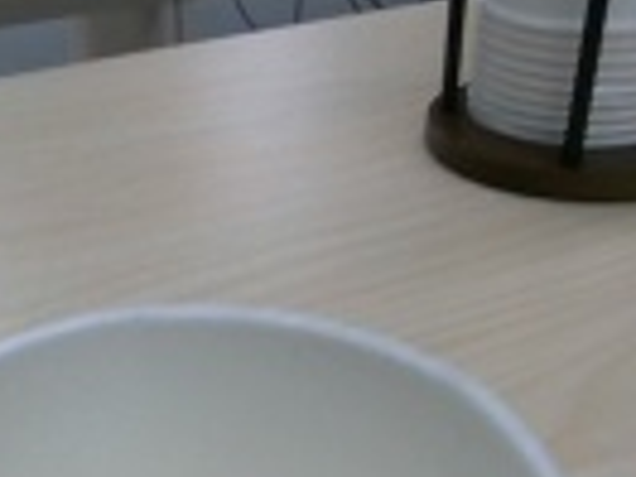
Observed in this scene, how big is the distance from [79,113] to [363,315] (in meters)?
0.20

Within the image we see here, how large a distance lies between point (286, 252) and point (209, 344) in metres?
0.21

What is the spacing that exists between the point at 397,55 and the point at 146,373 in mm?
427

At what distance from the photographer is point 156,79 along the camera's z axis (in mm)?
502

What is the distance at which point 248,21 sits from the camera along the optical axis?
6.390ft

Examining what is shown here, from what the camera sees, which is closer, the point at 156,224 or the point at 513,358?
the point at 513,358

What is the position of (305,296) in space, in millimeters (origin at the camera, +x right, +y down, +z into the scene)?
(-5, 17, 317)

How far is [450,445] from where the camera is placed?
0.12m

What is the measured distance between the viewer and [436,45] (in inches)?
21.80

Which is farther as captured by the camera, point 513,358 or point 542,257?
point 542,257

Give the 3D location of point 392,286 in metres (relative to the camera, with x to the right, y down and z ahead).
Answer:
(0.021, 0.015, 0.325)

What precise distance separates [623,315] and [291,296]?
0.306 feet

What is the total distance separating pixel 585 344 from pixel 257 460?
185mm

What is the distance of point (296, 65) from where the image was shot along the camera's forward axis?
52.5cm

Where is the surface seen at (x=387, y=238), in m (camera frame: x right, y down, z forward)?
(0.021, 0.000, 0.354)

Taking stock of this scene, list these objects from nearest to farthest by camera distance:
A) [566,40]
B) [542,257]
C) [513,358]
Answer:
1. [513,358]
2. [542,257]
3. [566,40]

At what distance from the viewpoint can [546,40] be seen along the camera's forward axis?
1.259 ft

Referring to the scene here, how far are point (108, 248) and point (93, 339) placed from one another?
22.3cm

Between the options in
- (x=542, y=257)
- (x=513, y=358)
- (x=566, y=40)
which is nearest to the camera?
(x=513, y=358)

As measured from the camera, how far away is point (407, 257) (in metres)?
0.34

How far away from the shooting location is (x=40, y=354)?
0.12 m

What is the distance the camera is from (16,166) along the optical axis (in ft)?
1.32
